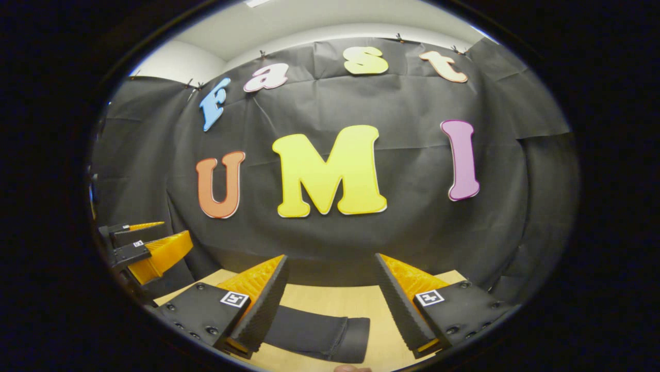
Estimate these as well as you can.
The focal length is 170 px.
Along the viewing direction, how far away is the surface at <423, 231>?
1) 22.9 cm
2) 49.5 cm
2)

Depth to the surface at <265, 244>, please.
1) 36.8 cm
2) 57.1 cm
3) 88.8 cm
2)

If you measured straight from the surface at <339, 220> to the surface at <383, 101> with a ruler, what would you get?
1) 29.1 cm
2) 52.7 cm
2)

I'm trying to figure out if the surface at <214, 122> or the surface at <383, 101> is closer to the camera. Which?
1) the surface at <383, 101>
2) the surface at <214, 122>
1)

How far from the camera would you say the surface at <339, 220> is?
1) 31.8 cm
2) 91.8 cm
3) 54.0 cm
3)

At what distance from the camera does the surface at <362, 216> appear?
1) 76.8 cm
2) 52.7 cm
2)

